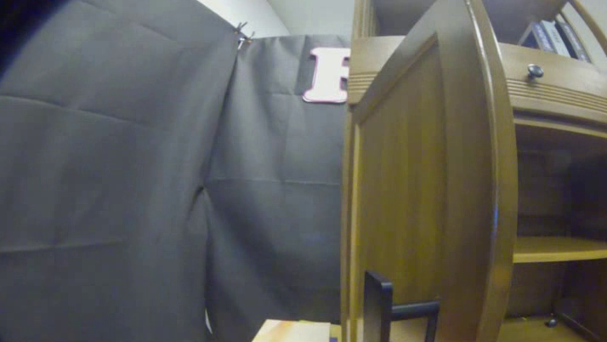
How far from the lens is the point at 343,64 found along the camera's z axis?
22.54 inches

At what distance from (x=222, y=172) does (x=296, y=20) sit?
3.606 feet

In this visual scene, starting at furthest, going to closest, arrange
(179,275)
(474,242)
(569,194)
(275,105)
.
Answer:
(275,105) > (179,275) > (569,194) > (474,242)

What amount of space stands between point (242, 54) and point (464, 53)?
0.627m

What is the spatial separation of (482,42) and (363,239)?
6.46 inches

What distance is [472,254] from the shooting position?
8.4 centimetres

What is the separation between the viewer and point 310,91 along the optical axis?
0.563 m

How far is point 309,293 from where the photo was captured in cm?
45.2

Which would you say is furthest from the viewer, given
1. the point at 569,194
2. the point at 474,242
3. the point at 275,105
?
the point at 275,105

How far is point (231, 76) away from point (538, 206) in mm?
652

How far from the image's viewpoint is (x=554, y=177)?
26.4 centimetres

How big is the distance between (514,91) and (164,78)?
1.660 ft

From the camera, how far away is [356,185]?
209 millimetres

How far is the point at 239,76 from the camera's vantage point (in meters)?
0.581

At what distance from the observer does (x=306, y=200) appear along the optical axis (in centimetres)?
49.5

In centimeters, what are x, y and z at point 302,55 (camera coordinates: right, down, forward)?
(-1.8, -31.1, 59.7)

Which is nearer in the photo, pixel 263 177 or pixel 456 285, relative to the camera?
pixel 456 285

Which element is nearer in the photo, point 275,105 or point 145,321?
point 145,321

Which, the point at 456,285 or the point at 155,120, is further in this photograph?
the point at 155,120

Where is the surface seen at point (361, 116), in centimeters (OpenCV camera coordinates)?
(4.3, -4.8, 20.3)

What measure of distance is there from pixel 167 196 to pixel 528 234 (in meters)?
0.548

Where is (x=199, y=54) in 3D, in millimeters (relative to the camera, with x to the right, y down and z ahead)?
(-232, -283, 502)

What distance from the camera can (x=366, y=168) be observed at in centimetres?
19.4
